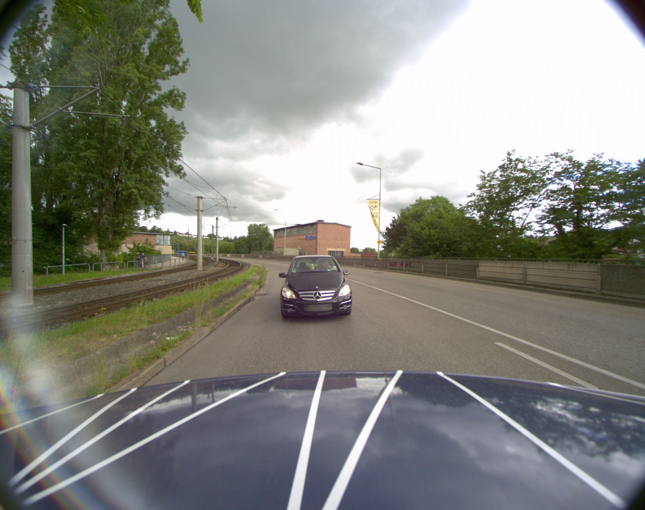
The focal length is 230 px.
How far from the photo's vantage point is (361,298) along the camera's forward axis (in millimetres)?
8683

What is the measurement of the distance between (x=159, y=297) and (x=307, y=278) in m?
6.38

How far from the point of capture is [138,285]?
12262 millimetres

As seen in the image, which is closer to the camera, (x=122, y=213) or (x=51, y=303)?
(x=51, y=303)

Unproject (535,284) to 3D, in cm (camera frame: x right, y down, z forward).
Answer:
(800, 100, 854)

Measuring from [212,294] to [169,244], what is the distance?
53032mm

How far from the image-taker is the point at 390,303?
768 cm

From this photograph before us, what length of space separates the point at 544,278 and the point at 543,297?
90cm

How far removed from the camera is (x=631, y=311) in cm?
579

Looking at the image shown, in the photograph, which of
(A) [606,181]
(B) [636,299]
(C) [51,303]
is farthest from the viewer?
(A) [606,181]

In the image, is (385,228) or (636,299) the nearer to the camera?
(636,299)

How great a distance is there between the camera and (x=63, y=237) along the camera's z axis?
2024 cm

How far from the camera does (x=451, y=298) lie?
8.18m

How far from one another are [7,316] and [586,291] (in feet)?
55.9

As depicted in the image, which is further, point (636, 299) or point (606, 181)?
point (606, 181)

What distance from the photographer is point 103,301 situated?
340 inches

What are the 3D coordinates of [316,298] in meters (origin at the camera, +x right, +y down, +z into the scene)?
(-0.17, 0.92, 5.09)

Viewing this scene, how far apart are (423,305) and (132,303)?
9.34 meters

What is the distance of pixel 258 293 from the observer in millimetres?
10599

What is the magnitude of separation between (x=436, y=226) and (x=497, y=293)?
16.5 metres

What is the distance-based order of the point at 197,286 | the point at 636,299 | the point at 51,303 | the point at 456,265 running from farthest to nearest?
the point at 456,265
the point at 197,286
the point at 51,303
the point at 636,299

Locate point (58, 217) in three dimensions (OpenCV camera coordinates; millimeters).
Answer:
(-22568, -3369, 19269)

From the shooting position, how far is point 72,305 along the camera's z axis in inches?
310
